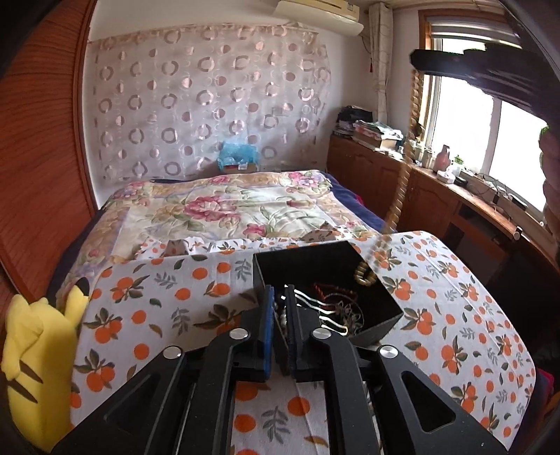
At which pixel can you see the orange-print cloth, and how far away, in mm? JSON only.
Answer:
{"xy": [196, 308], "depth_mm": 235}

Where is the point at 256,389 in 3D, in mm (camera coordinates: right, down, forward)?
(-22, 143, 166)

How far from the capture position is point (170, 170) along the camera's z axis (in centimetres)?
174.1

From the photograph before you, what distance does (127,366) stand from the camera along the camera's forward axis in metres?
0.16

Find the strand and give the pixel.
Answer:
(403, 182)

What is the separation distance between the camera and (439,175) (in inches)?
42.30

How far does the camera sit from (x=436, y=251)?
372 mm

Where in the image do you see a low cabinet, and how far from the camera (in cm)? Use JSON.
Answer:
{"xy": [438, 196], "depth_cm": 107.9}

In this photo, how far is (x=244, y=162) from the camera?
183.8cm

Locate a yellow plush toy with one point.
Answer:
(39, 371)

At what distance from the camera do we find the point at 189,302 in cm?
24.0

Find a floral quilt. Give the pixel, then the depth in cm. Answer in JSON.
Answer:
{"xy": [224, 207], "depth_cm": 102.8}

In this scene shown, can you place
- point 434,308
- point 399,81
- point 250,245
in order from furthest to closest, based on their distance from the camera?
point 399,81, point 250,245, point 434,308

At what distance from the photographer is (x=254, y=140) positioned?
1878 mm

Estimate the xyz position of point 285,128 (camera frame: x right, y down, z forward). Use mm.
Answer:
(59, -1042, 1868)

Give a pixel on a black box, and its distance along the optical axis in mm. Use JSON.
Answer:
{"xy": [382, 326], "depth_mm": 175}

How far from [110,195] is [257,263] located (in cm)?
216.6

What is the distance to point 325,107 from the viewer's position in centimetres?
183.7

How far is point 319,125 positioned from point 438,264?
2.00 meters

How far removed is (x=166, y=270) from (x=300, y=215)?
2.601 feet

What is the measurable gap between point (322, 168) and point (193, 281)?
7.232 feet

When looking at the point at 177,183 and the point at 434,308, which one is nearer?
the point at 434,308
